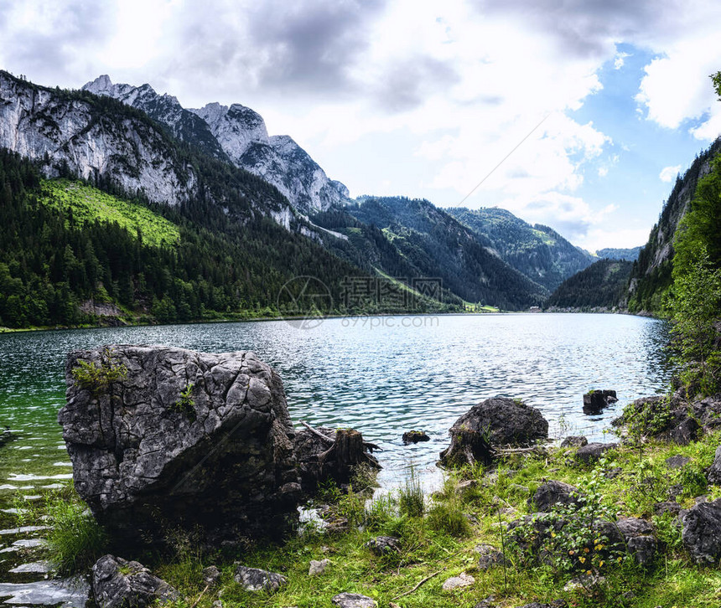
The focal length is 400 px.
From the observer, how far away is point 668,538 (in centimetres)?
734

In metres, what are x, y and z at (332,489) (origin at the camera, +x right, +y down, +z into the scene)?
(-1.04, 6.85, 14.57)

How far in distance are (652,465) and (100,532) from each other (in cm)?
1539

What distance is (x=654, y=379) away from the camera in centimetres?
3559

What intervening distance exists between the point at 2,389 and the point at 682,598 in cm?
4723

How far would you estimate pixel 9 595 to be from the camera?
8.66m

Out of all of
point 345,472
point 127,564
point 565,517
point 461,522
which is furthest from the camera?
point 345,472

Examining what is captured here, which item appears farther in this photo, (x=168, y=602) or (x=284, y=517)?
(x=284, y=517)

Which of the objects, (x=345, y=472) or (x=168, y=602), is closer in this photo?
(x=168, y=602)

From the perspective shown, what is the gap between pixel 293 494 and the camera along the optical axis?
12.0 meters

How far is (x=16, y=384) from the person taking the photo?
123 ft

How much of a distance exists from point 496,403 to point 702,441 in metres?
8.16

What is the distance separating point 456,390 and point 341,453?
20.2 m

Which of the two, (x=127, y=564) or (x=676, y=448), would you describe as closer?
(x=127, y=564)

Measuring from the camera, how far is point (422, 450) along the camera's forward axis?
1980 centimetres

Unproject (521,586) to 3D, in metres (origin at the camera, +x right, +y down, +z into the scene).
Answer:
(3.00, 5.29, 7.39)

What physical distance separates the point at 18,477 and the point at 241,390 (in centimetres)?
1262

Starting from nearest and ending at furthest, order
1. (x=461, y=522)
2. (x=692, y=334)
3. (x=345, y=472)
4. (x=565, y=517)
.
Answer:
(x=565, y=517) → (x=461, y=522) → (x=345, y=472) → (x=692, y=334)

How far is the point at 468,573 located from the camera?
8.44 metres

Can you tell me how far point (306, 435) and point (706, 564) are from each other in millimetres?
13224

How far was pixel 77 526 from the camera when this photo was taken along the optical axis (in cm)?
1060

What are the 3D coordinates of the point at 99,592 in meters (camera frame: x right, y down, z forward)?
(-5.49, 6.08, 8.31)

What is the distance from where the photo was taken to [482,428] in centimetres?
1848
